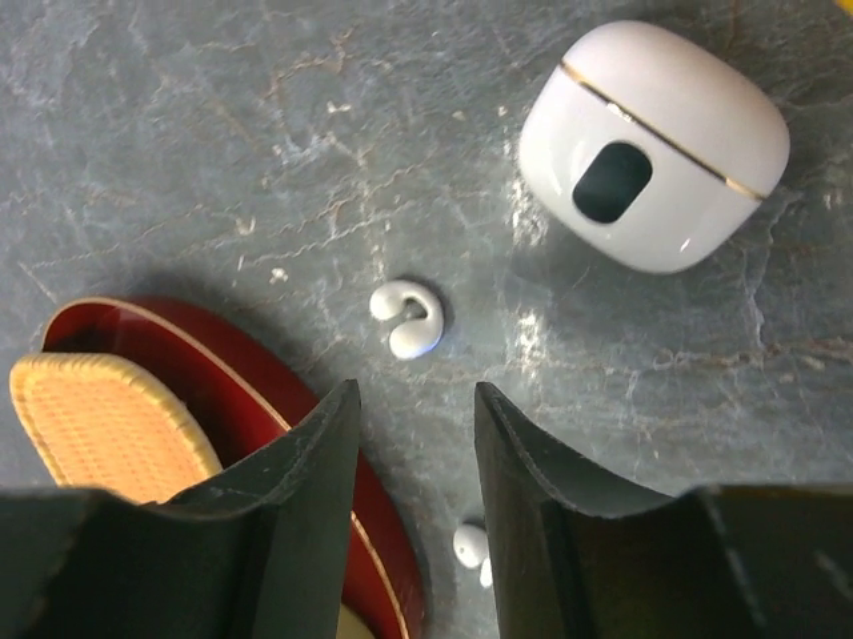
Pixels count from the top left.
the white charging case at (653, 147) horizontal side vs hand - Right.
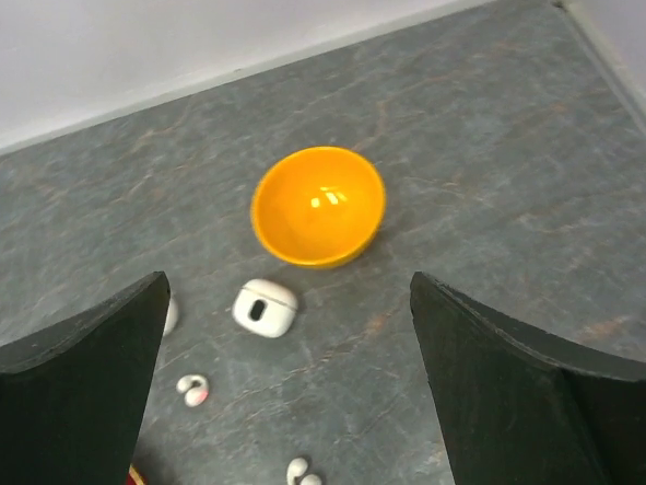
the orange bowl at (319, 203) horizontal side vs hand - Right.
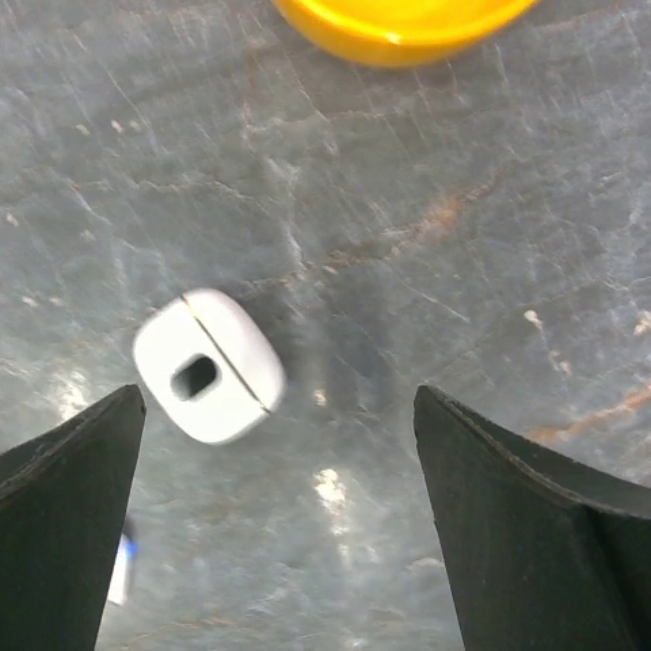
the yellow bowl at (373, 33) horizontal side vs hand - Right.
